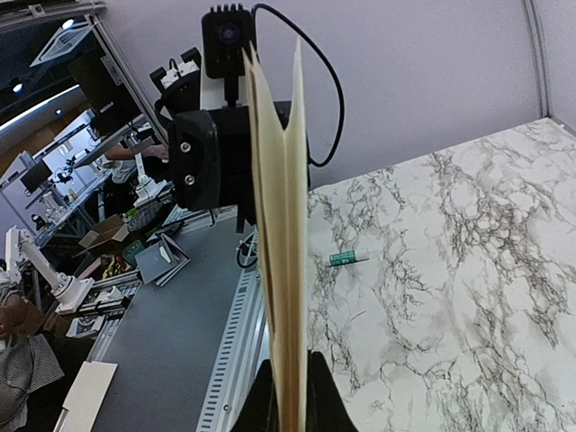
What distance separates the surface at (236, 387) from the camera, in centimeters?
43.5 centimeters
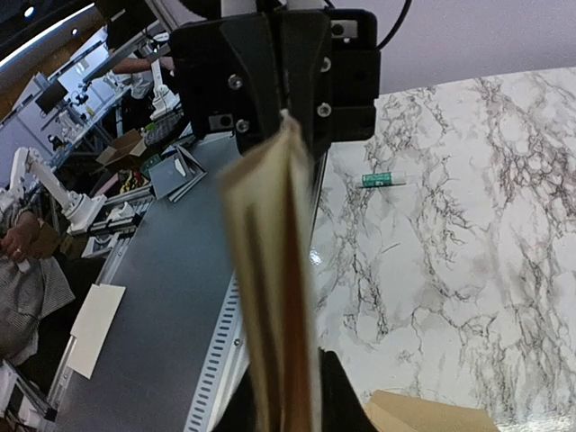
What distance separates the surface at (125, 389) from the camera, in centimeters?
43.5 centimeters
